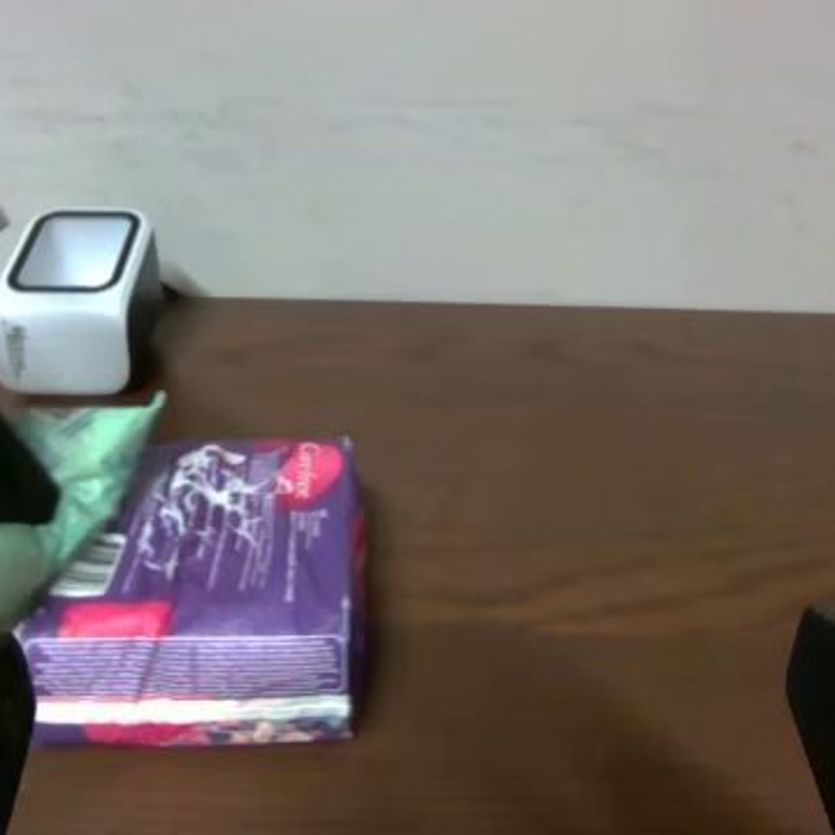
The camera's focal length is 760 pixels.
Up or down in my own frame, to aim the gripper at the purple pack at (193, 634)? Down
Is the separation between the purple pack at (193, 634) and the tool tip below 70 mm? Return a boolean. False
